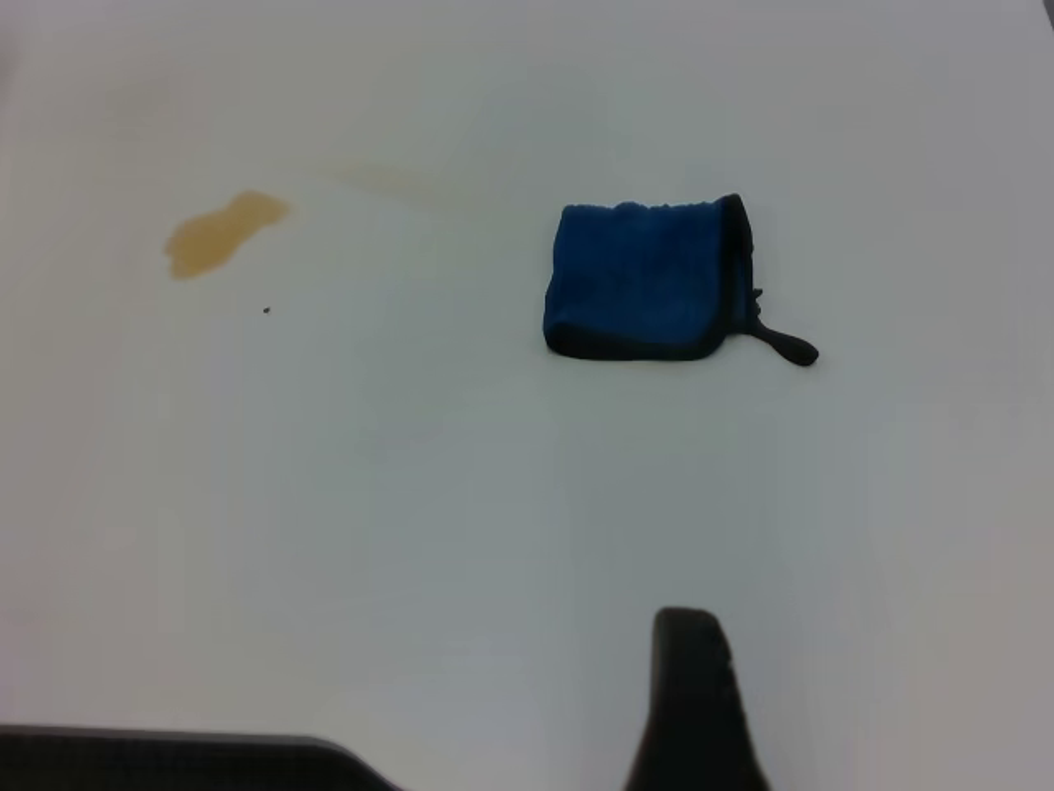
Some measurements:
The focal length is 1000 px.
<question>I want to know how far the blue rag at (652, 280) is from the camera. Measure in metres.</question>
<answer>0.584 metres</answer>
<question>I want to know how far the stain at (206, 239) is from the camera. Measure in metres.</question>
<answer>0.627 metres</answer>
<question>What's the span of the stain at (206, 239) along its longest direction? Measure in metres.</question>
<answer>0.078 metres</answer>
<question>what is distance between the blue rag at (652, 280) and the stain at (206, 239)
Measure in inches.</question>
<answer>10.9 inches</answer>
